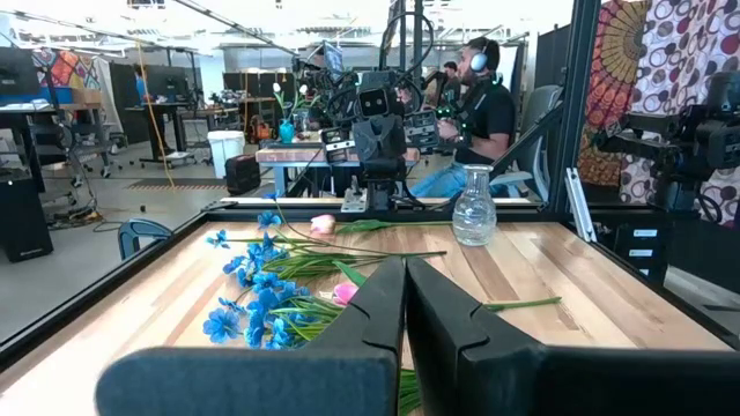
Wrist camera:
From the image, the width of the blue blossom at (222, 324) is estimated at 3.7 cm.
Seen from the camera, the green leaf at (361, 225) lies at a depth of 71.9 cm.
